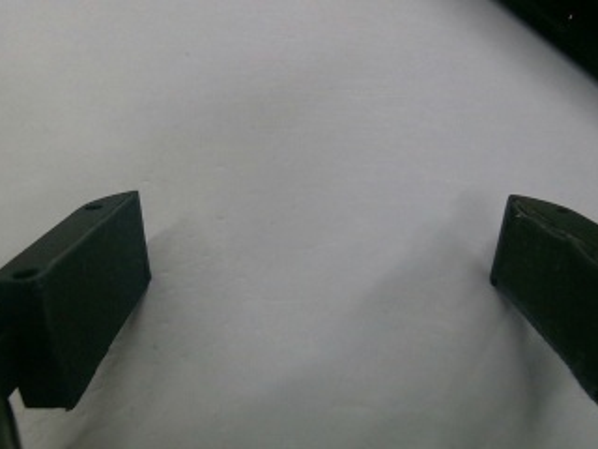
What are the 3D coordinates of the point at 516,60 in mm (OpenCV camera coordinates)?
(74, -56, 138)

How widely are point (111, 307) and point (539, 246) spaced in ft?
0.273

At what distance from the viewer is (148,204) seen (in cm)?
10.9

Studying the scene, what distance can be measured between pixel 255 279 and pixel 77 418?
49mm

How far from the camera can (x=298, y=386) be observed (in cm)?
9.1

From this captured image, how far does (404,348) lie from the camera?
0.096 metres

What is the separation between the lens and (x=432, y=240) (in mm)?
108

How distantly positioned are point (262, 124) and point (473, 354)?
0.084 m

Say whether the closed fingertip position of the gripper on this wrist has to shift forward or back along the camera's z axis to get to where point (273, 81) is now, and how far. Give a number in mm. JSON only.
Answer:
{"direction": "forward", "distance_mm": 21}

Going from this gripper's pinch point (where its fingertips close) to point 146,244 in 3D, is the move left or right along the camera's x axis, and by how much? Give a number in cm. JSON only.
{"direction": "left", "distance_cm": 4.3}

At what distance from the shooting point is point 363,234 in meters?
0.108

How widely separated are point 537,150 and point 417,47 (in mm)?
52

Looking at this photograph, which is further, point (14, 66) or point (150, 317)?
point (14, 66)

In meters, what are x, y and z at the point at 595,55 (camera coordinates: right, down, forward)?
(0.100, -0.057, 0.137)

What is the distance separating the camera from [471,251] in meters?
0.108

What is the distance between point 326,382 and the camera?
92 millimetres

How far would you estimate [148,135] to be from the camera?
11.8 cm

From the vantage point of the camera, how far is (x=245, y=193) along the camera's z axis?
11.1 centimetres

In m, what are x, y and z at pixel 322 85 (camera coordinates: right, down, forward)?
(0.007, -0.044, 0.129)

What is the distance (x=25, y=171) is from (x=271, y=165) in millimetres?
69

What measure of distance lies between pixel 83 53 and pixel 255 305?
10.1cm

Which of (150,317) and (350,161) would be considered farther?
(350,161)

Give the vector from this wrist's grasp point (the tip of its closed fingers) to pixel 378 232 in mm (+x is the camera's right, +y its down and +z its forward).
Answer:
(17, 7, 1)

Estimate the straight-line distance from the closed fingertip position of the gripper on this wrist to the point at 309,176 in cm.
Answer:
1.1

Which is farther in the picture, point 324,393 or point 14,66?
point 14,66
